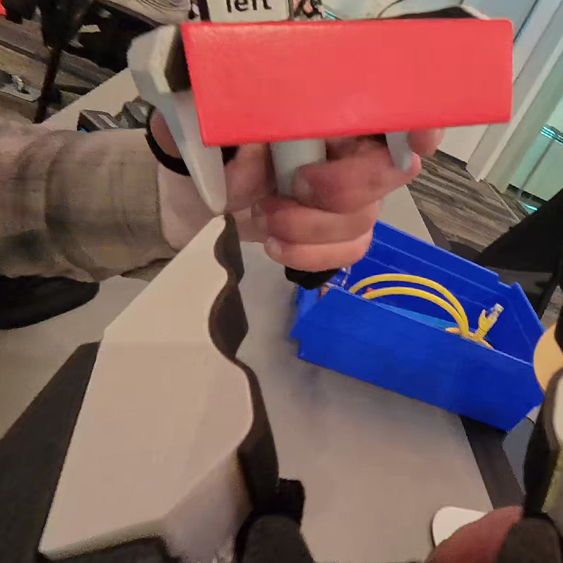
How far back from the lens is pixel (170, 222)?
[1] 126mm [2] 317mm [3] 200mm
2
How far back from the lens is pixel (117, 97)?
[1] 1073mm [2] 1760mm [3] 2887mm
1
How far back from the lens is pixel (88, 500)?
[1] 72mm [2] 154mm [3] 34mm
1
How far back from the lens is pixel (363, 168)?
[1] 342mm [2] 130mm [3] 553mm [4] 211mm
4
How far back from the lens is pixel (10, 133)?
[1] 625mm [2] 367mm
2
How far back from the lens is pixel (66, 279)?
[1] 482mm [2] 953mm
1
